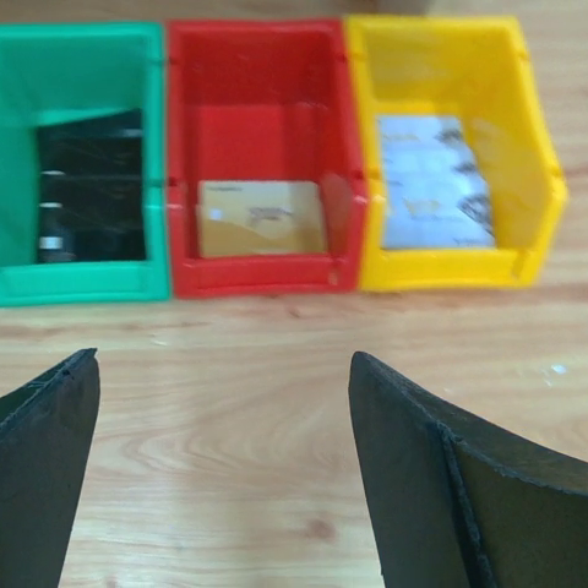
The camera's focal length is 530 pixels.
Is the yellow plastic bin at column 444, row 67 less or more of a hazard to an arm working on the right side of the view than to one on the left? More.
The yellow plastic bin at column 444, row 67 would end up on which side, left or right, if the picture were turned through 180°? Left.
